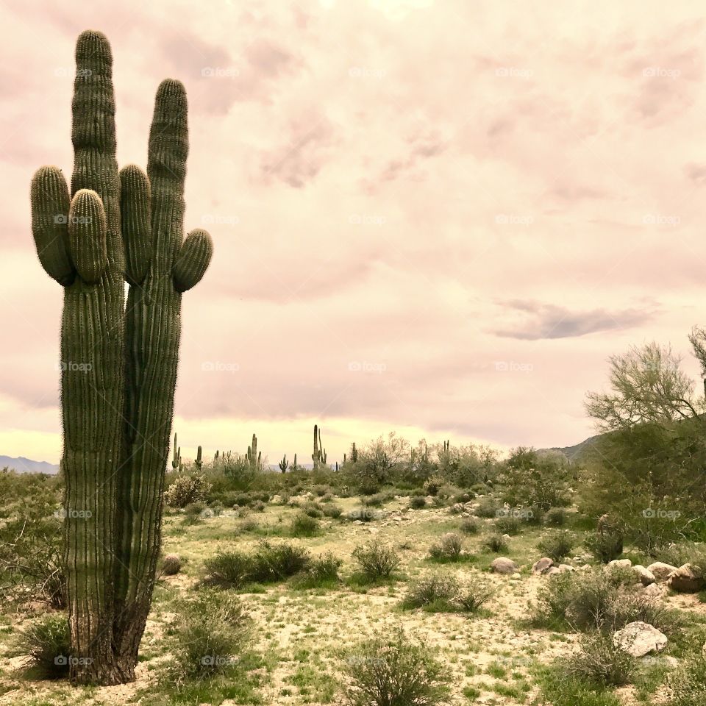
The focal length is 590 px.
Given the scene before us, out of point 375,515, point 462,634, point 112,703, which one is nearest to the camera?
point 112,703

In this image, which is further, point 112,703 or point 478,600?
point 478,600

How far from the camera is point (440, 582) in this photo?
12.1 metres

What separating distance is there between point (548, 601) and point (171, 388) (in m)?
7.58

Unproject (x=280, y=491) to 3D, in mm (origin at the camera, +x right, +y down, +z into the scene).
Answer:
(-4033, 7717, 32938)

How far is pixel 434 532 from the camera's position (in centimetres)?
2053

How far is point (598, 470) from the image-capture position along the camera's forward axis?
20391 mm

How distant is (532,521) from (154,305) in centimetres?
1814

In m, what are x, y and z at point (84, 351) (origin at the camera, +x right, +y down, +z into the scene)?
(-3.43, -0.01, 7.55)

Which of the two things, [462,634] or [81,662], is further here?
[462,634]

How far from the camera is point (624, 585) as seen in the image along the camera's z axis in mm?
11219

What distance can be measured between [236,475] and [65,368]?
2894 centimetres

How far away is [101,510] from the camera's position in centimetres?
762

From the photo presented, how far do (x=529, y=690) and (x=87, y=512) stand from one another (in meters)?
6.06

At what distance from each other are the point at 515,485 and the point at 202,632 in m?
21.6

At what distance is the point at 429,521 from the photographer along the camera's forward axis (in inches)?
899

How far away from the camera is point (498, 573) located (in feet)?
47.9

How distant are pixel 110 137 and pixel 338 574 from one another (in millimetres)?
10808

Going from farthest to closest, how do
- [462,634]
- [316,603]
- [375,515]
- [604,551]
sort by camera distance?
1. [375,515]
2. [604,551]
3. [316,603]
4. [462,634]

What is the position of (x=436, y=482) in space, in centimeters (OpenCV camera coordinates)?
(468, 724, 3319)

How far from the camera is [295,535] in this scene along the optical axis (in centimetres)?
1977

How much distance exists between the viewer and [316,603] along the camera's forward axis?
12016 millimetres
